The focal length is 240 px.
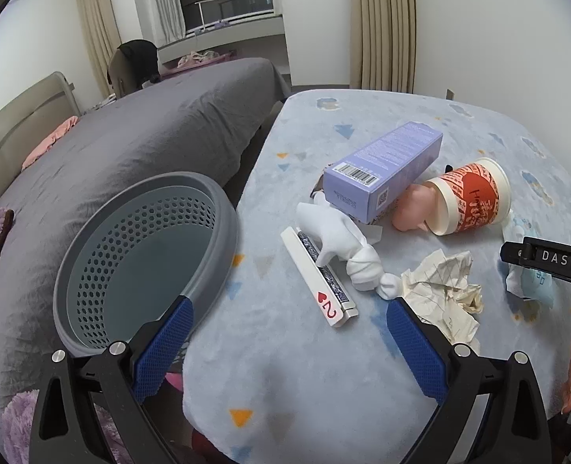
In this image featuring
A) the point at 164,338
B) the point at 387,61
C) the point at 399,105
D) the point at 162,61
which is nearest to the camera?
the point at 164,338

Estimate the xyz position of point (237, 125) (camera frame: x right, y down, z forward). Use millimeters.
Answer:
(-169, -366, 768)

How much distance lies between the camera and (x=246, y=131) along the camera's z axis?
2.769 feet

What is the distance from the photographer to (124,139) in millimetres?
462

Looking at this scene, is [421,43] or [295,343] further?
[421,43]

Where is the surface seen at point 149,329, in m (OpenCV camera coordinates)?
(-0.052, 0.037, 0.077)

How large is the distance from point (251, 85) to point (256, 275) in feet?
2.986

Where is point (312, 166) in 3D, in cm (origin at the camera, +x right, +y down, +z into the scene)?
(3.4, -8.4, 30.0)

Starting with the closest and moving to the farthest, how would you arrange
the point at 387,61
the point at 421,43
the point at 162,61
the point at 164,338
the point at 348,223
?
the point at 164,338 < the point at 348,223 < the point at 421,43 < the point at 387,61 < the point at 162,61

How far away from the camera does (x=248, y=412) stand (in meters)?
0.127

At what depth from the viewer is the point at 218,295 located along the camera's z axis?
0.622 feet

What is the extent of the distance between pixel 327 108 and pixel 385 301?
0.401 metres

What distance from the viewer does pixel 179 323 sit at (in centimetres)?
9.3

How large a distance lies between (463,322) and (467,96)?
1.286 meters

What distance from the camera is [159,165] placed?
0.466 m

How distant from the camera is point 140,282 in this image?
1.185 ft

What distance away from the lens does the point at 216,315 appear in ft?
0.590

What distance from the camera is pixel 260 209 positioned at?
256 mm

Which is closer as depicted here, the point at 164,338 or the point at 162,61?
the point at 164,338

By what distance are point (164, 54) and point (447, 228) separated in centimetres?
291.3

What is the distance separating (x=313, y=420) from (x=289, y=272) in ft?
0.393

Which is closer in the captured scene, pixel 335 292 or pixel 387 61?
pixel 335 292

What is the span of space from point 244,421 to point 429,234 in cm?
22.4
